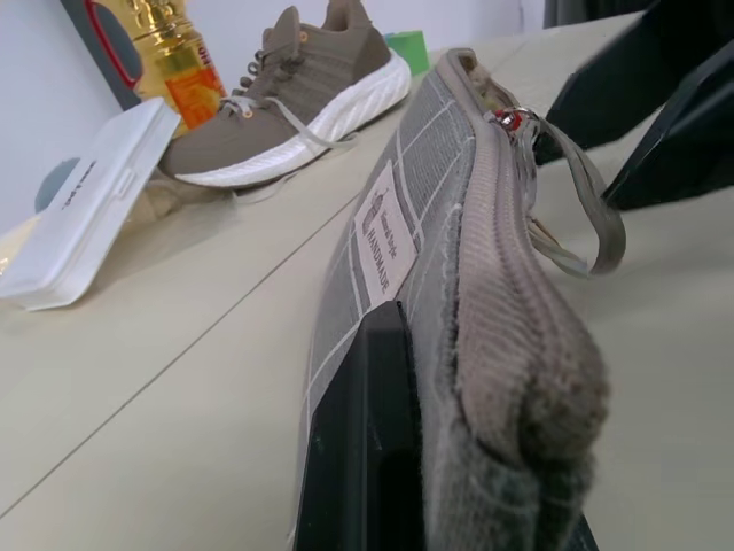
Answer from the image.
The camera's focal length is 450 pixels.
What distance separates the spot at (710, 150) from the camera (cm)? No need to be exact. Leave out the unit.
11

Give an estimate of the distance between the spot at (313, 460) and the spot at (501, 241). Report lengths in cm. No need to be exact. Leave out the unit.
4

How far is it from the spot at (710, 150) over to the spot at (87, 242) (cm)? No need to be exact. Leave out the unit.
35

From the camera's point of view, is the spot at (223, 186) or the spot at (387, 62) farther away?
spot at (387, 62)

